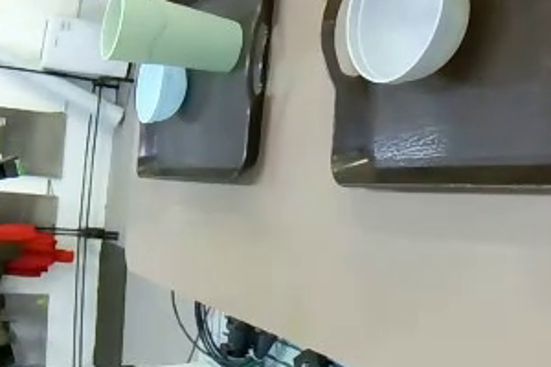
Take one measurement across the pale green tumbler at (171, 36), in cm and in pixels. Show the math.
True size ≈ 7.1 cm
Edges: (168, 64), (176, 4)
Apparent size = √((176 − 168)² + (64 − 4)²) = 61 px
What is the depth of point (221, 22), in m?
0.771
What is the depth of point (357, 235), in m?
0.582
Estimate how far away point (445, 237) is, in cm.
49.5
